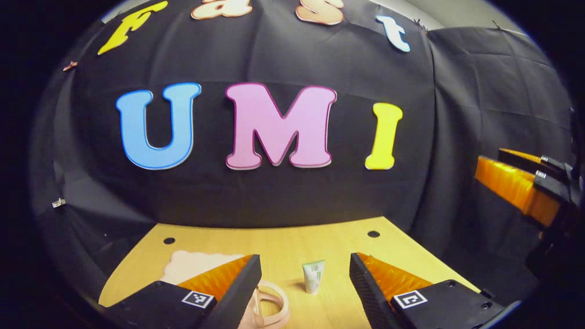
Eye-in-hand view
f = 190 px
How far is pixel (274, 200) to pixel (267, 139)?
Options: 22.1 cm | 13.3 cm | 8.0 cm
22.1 cm
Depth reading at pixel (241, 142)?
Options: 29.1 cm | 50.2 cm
50.2 cm
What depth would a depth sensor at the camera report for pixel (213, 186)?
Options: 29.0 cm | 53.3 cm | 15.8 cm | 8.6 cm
53.3 cm
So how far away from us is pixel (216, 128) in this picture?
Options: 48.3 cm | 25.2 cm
48.3 cm
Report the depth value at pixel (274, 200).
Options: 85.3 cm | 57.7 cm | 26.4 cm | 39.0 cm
57.7 cm
